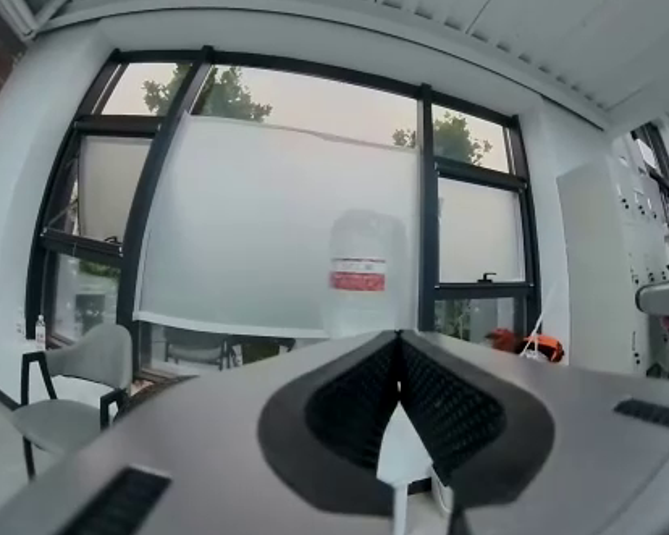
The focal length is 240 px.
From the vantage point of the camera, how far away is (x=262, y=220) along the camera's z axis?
4.509 ft

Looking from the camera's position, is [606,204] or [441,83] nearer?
[606,204]

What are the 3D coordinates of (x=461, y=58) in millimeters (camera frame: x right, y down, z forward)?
(836, -1459, 1154)

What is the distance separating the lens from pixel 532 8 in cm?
67.6

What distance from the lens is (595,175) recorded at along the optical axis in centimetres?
86.3

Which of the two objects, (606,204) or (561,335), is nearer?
(606,204)

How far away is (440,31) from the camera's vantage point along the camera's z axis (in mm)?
1046

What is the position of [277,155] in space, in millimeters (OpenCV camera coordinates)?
(-370, -655, 1392)

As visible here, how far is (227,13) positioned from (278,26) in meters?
0.374

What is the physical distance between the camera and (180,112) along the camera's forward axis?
51.37 inches

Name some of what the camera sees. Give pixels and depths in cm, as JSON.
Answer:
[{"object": "bottle", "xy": [364, 272], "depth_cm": 75.1}]

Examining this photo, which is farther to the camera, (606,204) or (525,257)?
(525,257)

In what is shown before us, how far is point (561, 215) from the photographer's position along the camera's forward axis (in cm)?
115.5

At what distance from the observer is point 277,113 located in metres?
1.428

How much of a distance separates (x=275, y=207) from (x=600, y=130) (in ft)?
10.412

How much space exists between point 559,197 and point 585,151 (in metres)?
0.813

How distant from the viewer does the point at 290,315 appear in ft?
4.489

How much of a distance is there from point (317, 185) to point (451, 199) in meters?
0.873
